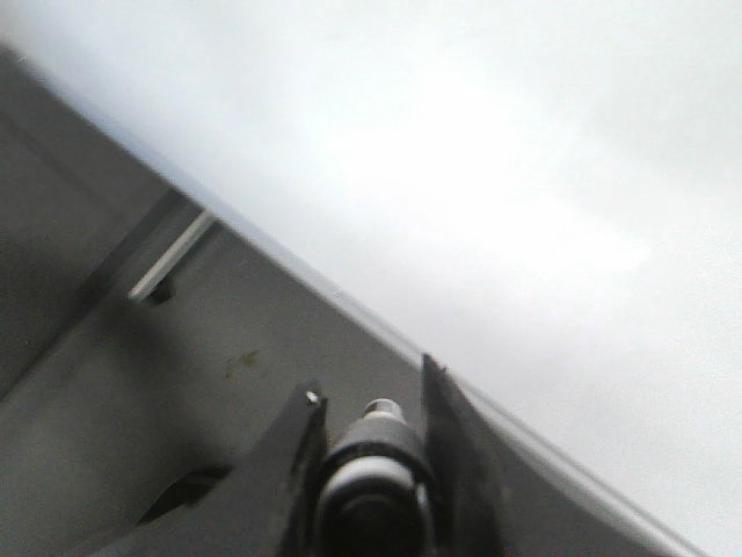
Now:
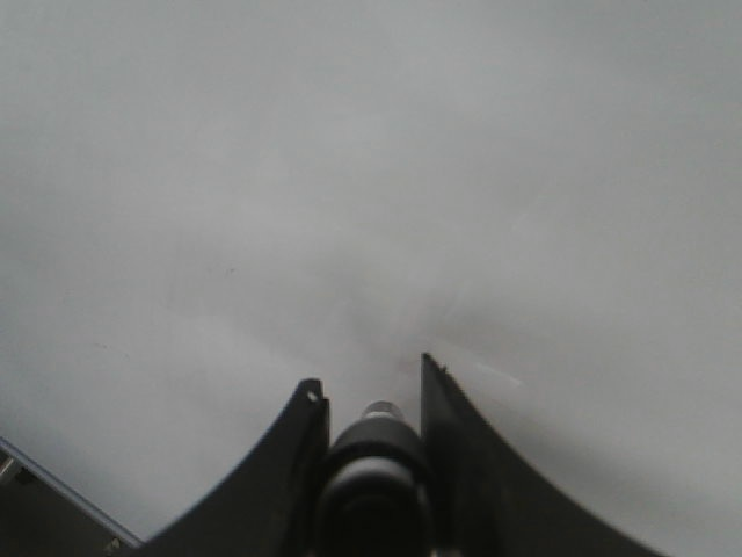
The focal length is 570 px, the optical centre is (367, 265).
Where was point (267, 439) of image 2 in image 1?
on the gripper
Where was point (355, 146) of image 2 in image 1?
out of view
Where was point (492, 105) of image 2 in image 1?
out of view
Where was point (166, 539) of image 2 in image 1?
on the gripper
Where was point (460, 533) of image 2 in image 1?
on the gripper
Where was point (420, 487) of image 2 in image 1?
on the gripper
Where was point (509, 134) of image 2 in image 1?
out of view
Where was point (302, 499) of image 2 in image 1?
on the gripper
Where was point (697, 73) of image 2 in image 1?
out of view
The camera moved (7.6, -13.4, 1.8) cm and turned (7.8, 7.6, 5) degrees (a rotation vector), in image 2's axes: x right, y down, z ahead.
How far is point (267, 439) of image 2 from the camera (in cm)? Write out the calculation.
Same point in image 1: it moves with the camera, so can't triangulate
Depth ≈ 8.5 cm
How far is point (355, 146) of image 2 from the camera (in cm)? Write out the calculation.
Same point in image 1: out of view, so can't triangulate
Depth ≈ 22.3 cm
